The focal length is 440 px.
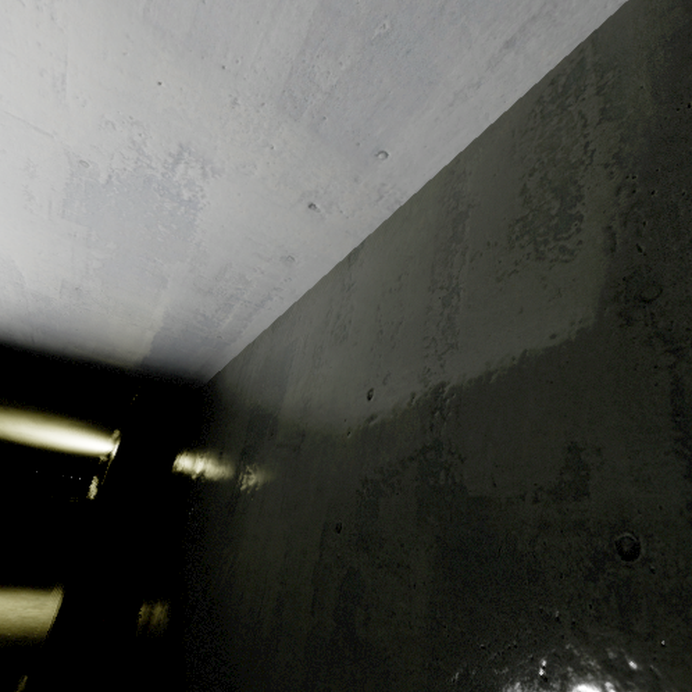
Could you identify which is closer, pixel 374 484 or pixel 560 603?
pixel 560 603

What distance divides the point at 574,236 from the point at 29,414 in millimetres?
9992

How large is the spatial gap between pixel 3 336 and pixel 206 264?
10.5 ft

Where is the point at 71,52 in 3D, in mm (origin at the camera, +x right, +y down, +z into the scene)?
(-964, -1041, 1699)

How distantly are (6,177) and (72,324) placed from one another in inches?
77.5

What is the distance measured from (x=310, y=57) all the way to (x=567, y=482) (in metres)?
1.52

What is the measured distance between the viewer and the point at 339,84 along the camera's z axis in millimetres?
1599

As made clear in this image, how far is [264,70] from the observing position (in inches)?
63.3

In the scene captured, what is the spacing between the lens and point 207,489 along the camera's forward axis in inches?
135

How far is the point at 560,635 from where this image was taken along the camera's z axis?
772 mm

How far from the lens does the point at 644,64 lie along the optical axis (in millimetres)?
1052

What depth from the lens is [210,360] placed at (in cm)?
445

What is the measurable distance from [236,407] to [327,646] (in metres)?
2.26

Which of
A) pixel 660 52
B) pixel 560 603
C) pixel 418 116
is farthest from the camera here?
pixel 418 116

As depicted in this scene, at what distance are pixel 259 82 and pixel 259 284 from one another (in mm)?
1433

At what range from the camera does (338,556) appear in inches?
60.0

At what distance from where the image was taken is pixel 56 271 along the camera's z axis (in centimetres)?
327

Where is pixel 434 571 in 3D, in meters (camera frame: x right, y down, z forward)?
(0.23, 0.58, 1.10)

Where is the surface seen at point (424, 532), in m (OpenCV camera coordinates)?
(0.22, 0.51, 1.18)

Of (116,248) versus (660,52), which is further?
(116,248)

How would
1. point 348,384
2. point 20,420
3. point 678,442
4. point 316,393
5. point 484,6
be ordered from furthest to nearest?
point 20,420
point 316,393
point 348,384
point 484,6
point 678,442

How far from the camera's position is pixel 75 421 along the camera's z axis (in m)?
8.65

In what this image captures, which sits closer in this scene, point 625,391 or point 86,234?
point 625,391
